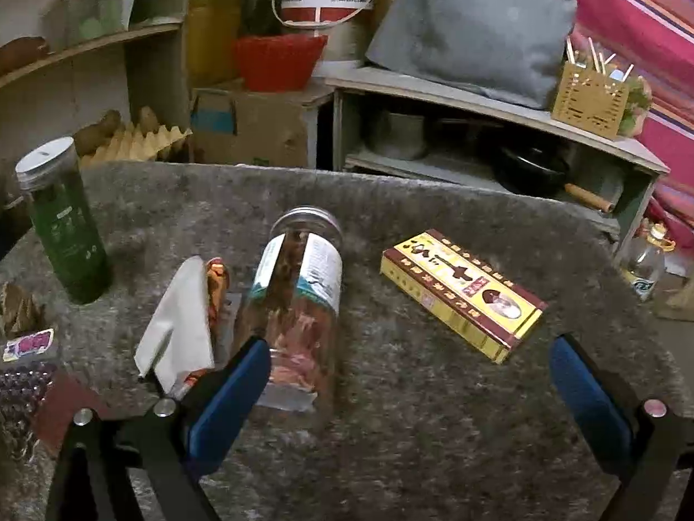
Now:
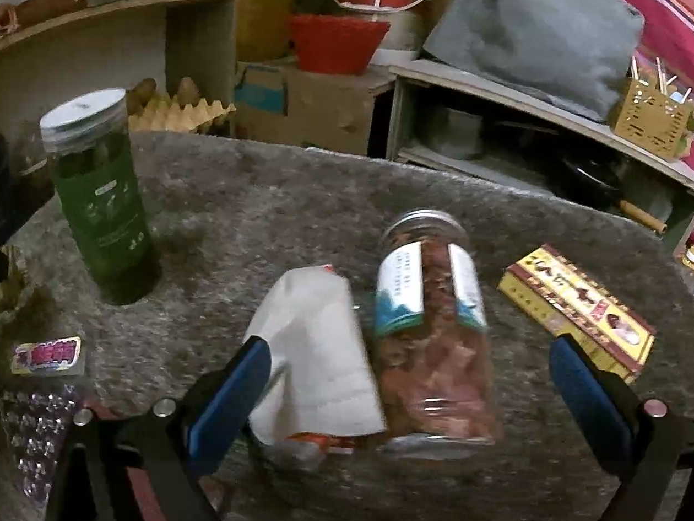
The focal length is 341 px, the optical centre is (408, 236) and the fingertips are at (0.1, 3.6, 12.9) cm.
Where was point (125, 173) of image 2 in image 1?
[78, 201]
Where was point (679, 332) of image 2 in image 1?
[588, 305]
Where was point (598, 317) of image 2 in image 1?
[472, 293]
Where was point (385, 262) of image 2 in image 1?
[264, 252]
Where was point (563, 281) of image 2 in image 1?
[440, 261]
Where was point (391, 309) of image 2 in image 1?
[253, 287]
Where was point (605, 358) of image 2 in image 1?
[476, 333]
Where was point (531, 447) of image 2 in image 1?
[386, 412]
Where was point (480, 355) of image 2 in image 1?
[319, 322]
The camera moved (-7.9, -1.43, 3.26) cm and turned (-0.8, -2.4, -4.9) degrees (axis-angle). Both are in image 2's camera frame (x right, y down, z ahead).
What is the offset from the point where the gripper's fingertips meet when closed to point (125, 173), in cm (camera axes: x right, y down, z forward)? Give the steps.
In image 1: (78, 201)
Lens distortion: too large to triangulate
Depth by eye ≈ 14.1 cm
Right of the camera ≈ -16.1 cm
Down from the camera ≈ -3.6 cm
From the fingertips = (right, down, depth) - fingertips = (-16.1, -3.6, 14.1) - (0.1, 3.6, 12.9) = (-16.2, -7.2, 1.2) cm
Between the fingers? no
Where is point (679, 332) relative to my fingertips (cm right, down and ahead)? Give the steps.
In image 1: (588, 305)
Lens distortion: too large to triangulate
Depth by eye ≈ 22.3 cm
Right of the camera ≈ 24.3 cm
Down from the camera ≈ 8.5 cm
From the fingertips = (right, down, depth) - fingertips = (24.3, 8.5, 22.3) - (0.1, 3.6, 12.9) = (24.2, 4.9, 9.4) cm
Between the fingers? no
